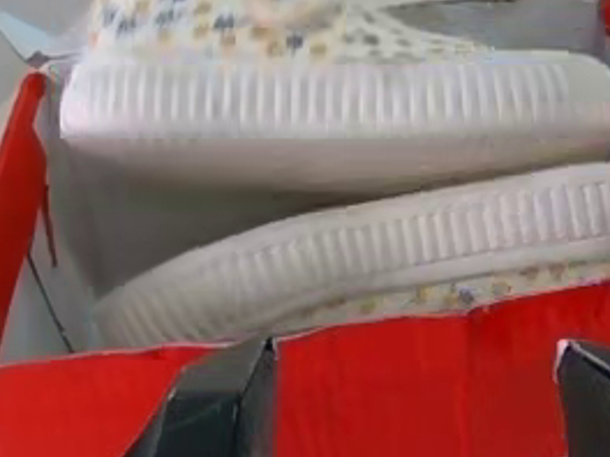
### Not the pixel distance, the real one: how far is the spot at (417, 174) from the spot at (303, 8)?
6.2 cm.

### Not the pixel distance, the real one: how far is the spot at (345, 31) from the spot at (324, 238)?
6.5 cm.

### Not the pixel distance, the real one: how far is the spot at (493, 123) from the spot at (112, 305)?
11.4 cm.

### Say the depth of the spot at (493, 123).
25.2 cm.

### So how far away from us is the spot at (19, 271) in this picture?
24.4 cm.

